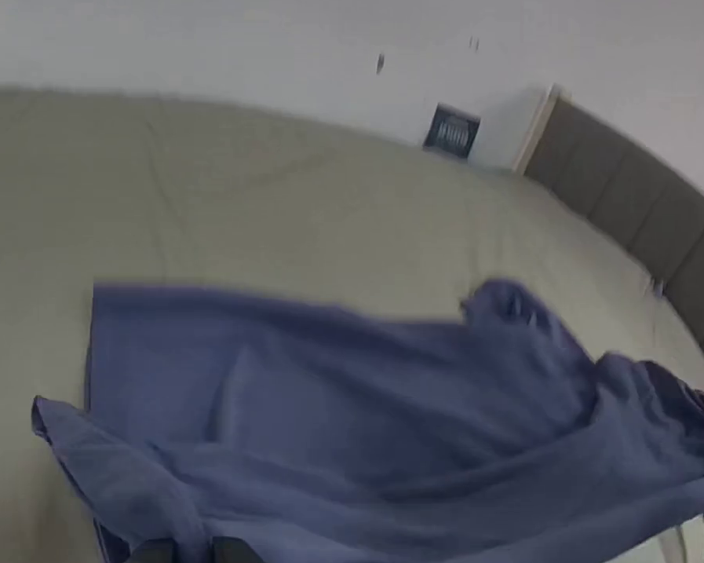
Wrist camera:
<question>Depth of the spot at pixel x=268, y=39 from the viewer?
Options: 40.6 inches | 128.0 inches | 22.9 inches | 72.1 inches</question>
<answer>40.6 inches</answer>
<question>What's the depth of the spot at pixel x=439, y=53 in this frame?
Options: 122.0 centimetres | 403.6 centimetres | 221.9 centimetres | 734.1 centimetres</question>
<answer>122.0 centimetres</answer>
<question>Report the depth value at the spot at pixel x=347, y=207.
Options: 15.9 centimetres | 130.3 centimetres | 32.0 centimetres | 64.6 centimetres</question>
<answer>64.6 centimetres</answer>
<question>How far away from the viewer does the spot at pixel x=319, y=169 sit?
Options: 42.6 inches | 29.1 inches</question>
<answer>29.1 inches</answer>
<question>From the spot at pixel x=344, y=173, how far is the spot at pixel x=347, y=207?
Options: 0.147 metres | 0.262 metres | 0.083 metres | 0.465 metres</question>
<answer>0.147 metres</answer>
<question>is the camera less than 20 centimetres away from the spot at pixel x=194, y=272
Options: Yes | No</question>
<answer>No</answer>
